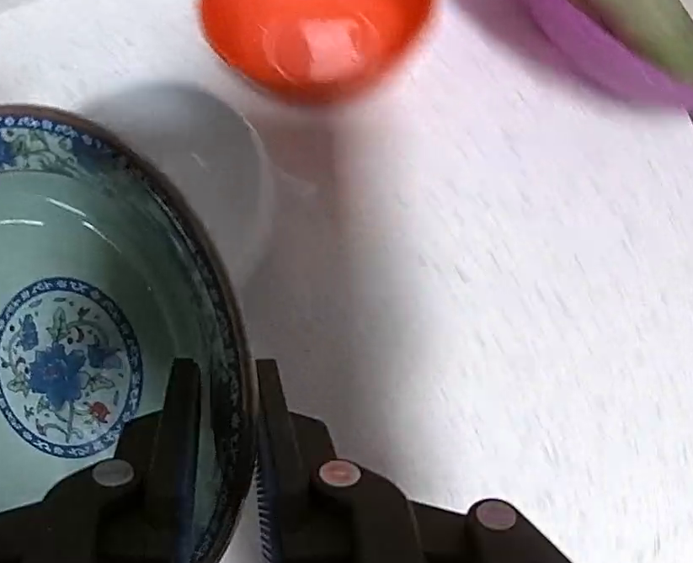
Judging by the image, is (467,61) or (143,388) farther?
(467,61)

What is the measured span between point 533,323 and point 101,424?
0.174 m

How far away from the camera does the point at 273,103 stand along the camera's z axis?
23.6cm

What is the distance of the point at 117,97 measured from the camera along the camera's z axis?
237 mm

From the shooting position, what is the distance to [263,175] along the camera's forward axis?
224 millimetres

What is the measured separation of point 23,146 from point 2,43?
0.723ft

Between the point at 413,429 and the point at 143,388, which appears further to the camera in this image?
the point at 413,429

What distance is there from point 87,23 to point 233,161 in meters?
0.142

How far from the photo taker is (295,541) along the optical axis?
0.234 feet

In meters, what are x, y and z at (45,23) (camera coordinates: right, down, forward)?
(-0.181, -0.164, 0.250)

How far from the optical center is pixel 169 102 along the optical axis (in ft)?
0.758

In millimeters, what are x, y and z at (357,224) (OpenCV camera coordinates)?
(5, -25, 223)

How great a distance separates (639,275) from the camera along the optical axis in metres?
0.217

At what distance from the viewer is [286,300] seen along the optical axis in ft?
0.707

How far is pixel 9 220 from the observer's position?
127 mm

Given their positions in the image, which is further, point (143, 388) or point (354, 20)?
point (354, 20)

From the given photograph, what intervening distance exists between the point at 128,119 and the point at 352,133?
112 mm

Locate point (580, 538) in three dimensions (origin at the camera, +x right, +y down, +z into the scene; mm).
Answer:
(112, 114, 193)

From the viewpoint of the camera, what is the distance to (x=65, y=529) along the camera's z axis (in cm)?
5.9

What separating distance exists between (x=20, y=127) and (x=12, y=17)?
0.772 feet

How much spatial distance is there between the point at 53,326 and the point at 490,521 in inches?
5.12
